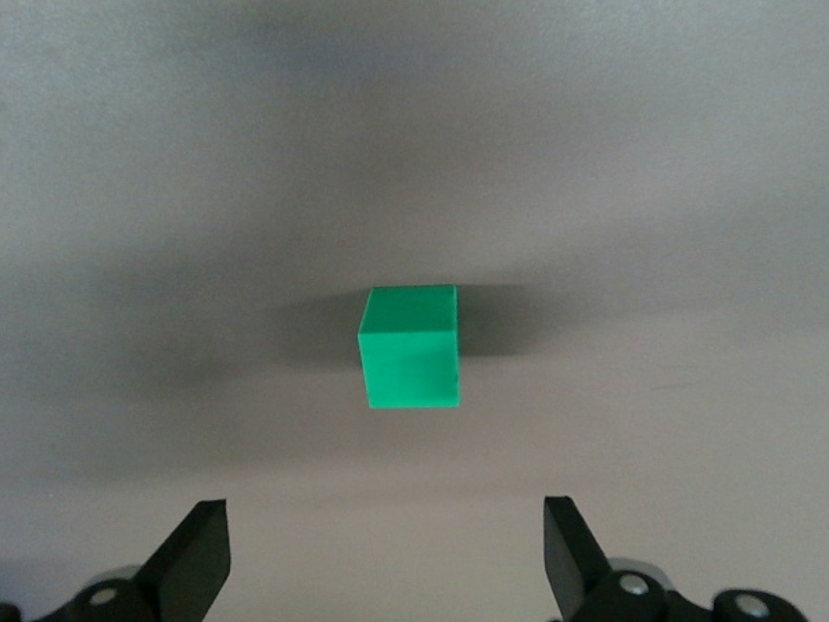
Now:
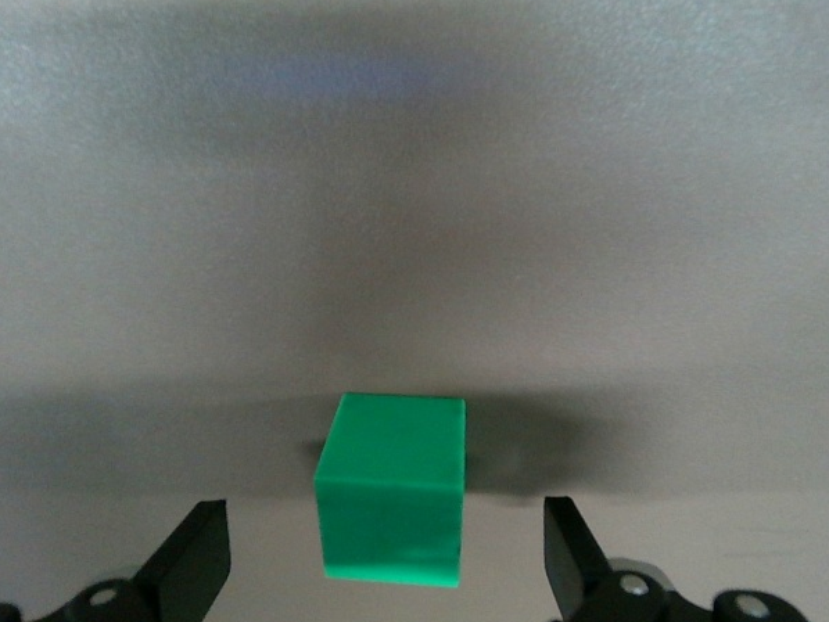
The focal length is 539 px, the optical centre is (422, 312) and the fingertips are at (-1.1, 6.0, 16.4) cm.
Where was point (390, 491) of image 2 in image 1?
[410, 339]
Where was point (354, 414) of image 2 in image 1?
[379, 297]
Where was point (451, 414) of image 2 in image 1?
[447, 294]
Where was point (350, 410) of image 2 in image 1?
[377, 296]
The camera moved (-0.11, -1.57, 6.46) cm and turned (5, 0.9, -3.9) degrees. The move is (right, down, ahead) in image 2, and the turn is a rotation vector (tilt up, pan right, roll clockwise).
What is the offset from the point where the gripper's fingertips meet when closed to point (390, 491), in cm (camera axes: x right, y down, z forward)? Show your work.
Match in image 1: (410, 339)
Lens distortion: small
With the camera's turn undone = (410, 339) rotated by (-5, -0.9, 3.9) degrees = (398, 385)
Parallax in y = 385 - 491 = -106 px
Pixels from centre = 385 - 312 = 73 px
Depth = (focal length * move down - pixels from centre * move ahead) / parallax = (539 * (-1.57) - 73 * 6.46) / (-106) = (-846.23 - 471.58) / (-106) = -1317.81 / (-106) = 12.4 cm
Right of the camera = (x - centre x) * depth / focal length = (390 - 422) * 12.4 / 539 = -0.7 cm
Down from the camera = (y - centre y) * depth / focal length = (491 - 312) * 12.4 / 539 = 4.1 cm
From the fingertips = (right, down, depth) - fingertips = (-0.7, 4.1, 12.4) - (-1.1, 6.0, 16.4) = (0.4, -1.9, -4.0) cm
Would closing now pinch that exact spot? no
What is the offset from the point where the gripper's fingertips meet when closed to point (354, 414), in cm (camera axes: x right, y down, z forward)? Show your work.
Match in image 1: (379, 297)
Lens distortion: small
With the camera's turn undone = (379, 297) rotated by (-5, -0.9, 3.9) degrees = (370, 341)
Parallax in y = 341 - 414 = -73 px
Pixels from centre = 341 - 312 = 29 px
Depth = (focal length * move down - pixels from centre * move ahead) / parallax = (539 * (-1.57) - 29 * 6.46) / (-73) = (-846.23 - 187.34) / (-73) = -1033.57 / (-73) = 14.2 cm
Right of the camera = (x - centre x) * depth / focal length = (354 - 422) * 14.2 / 539 = -1.8 cm
Down from the camera = (y - centre y) * depth / focal length = (414 - 312) * 14.2 / 539 = 2.7 cm
From the fingertips = (right, down, depth) - fingertips = (-1.8, 2.7, 14.2) - (-1.1, 6.0, 16.4) = (-0.7, -3.3, -2.2) cm
Would closing now pinch that exact spot? no
